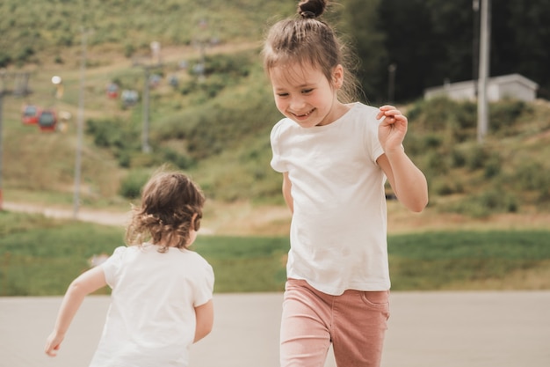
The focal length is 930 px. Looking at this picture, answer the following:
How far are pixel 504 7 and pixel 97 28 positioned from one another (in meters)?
5.49

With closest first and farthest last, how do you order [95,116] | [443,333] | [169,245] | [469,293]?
[169,245] → [443,333] → [469,293] → [95,116]

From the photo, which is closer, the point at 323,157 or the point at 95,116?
the point at 323,157

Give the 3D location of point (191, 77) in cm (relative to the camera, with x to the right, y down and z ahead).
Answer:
(-112, -144, 1250)

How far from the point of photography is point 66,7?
12.2 meters

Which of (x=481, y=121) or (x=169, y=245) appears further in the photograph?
(x=481, y=121)

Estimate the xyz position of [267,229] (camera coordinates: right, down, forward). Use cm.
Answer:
(-9, 57, 1158)

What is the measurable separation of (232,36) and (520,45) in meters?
4.01

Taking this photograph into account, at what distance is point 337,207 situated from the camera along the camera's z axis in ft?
9.08

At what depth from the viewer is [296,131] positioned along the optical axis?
2.92m

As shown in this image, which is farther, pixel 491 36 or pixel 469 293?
pixel 491 36

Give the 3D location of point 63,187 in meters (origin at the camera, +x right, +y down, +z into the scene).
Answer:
(-2.61, 0.05, 11.42)

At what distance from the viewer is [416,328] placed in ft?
20.2

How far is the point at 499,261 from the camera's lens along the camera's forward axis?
11000 millimetres

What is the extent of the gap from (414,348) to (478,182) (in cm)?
704

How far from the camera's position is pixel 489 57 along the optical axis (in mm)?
12656

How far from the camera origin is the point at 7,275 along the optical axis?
9867 millimetres

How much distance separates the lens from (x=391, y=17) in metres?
12.8

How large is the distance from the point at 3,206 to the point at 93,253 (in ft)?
4.37

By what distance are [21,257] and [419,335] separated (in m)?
6.02

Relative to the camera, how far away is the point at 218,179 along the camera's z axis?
12.0 m

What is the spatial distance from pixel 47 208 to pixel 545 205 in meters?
6.32

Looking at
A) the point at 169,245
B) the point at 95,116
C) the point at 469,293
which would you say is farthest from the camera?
the point at 95,116
